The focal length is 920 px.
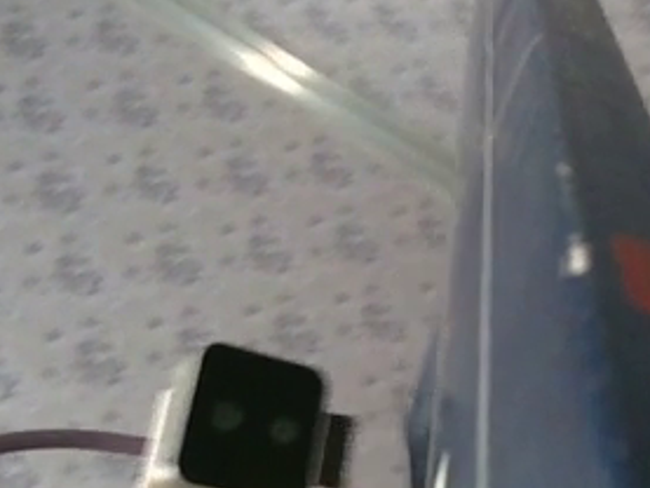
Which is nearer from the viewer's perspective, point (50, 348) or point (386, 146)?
point (50, 348)

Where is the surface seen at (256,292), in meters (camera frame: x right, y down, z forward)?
(-0.062, 0.046, 0.896)

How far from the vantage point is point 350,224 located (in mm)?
941

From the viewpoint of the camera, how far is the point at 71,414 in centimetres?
82.5

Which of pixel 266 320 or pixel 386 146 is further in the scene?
pixel 386 146

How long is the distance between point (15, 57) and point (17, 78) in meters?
0.03

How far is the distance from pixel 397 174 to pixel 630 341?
92.5cm

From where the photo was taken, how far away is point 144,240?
0.90 m

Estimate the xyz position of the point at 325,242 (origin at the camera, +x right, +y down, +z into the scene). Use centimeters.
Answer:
(0.2, -0.1, 92.9)

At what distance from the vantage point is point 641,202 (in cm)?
6.8

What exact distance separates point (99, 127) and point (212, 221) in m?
0.15

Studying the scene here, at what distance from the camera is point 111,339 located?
858mm

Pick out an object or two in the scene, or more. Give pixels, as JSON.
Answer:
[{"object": "book", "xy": [569, 402]}]

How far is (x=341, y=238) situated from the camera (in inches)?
36.72

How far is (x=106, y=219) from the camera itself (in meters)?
0.91

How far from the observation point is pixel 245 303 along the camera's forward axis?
0.89 meters

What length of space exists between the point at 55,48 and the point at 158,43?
0.10 metres

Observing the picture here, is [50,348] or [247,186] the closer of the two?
[50,348]
